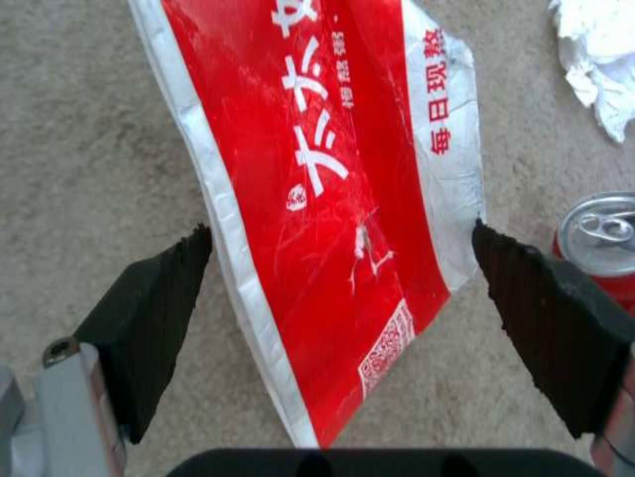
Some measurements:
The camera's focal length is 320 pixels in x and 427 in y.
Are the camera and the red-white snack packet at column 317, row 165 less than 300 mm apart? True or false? true
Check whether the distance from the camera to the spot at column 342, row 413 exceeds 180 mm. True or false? false
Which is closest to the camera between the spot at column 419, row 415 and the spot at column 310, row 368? the spot at column 310, row 368
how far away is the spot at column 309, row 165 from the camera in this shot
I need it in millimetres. 120 mm
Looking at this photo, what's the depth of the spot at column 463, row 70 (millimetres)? 117 mm
